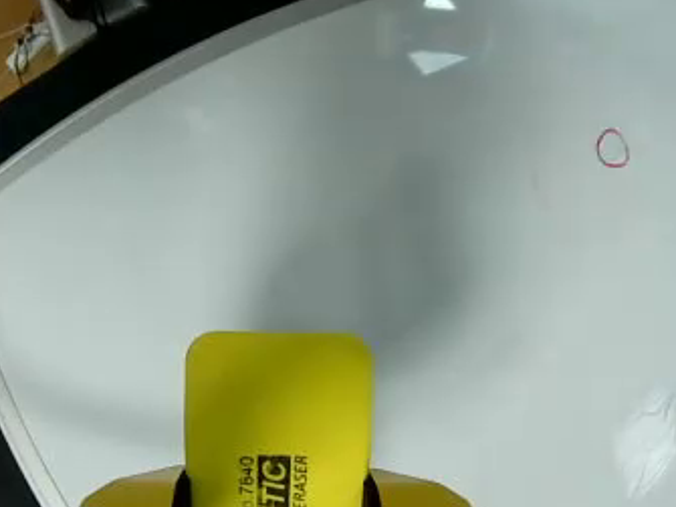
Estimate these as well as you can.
What's the camera's distance to point [342, 493]? Use mm.
Answer: 90 mm
What depth does the camera see the eraser located at [271, 465] at? Use mm.
Answer: 90 mm
I want to know how far point [194, 83] is from the camera. Use mm.
Answer: 201 mm
What depth would a depth sensor at the camera report for point [202, 239]? Use mm.
Answer: 188 mm
please estimate depth for point [245, 162]
Use mm.
Answer: 196 mm
Does point [43, 443] sit beyond the 240 mm mark from the camera? Answer yes or no.
Answer: no
